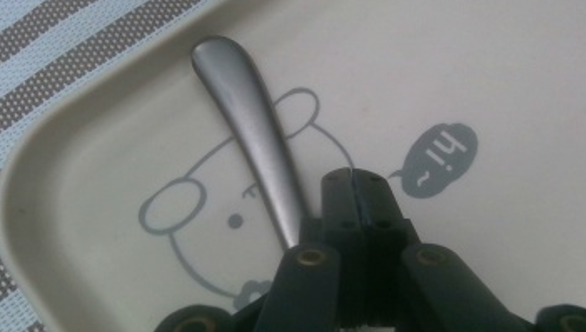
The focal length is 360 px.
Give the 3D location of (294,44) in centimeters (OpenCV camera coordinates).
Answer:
(0.1, -4.2, 12.6)

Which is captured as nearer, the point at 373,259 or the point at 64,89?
the point at 373,259

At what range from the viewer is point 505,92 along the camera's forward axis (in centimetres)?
12.2

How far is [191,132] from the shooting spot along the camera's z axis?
0.117 meters

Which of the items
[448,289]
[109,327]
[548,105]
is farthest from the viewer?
[548,105]

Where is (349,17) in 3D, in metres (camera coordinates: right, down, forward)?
(0.020, -0.053, 0.129)

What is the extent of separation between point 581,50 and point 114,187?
0.552ft

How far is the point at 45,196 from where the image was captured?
109 millimetres

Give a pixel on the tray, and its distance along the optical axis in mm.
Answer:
(546,84), 123 mm

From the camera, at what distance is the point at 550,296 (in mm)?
104

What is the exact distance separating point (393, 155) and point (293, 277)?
66 millimetres

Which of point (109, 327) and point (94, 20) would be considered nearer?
point (109, 327)

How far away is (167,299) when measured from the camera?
0.104 meters

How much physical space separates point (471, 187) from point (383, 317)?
59 mm

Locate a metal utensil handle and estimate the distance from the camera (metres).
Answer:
(249, 122), 0.113 metres

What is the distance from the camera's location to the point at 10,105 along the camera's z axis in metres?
0.122

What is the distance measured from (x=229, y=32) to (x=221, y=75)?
19mm

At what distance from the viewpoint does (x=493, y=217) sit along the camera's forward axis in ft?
0.363

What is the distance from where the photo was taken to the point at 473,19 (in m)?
0.130
